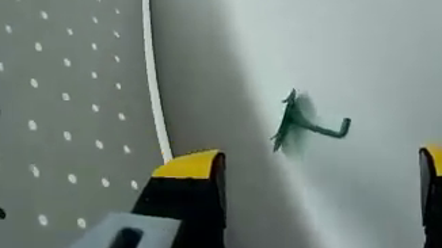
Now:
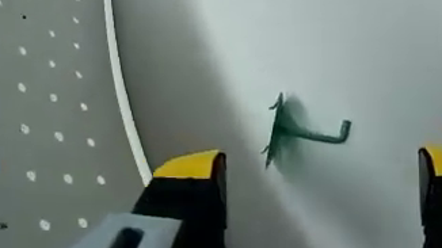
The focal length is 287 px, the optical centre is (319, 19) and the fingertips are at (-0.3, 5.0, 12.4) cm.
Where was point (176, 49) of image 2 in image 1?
[211, 59]
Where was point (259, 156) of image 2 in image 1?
[270, 144]
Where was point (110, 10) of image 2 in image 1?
[147, 12]
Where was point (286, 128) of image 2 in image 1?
[295, 120]
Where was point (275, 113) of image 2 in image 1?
[286, 106]
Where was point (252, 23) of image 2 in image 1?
[276, 28]
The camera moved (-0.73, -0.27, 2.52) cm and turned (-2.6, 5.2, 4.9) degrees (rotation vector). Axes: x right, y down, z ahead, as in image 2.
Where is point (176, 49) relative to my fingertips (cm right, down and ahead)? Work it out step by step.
Same point in image 1: (211, 59)
Lens distortion: too large to triangulate
Depth ≈ 19.8 cm
Right of the camera ≈ -10.8 cm
Down from the camera ≈ 2.3 cm
From the fingertips = (right, down, depth) - fingertips = (-10.8, 2.3, 19.8) - (-0.3, 5.0, 12.4) = (-10.5, -2.7, 7.4) cm
Would closing now pinch that exact spot? no
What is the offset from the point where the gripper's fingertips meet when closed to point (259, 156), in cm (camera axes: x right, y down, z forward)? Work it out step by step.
Same point in image 1: (270, 144)
Lens distortion: too large to triangulate
Depth ≈ 15.7 cm
Right of the camera ≈ -3.6 cm
Down from the camera ≈ 8.3 cm
From the fingertips = (right, down, depth) - fingertips = (-3.6, 8.3, 15.7) - (-0.3, 5.0, 12.4) = (-3.3, 3.3, 3.3) cm
Would closing now pinch that exact spot? no
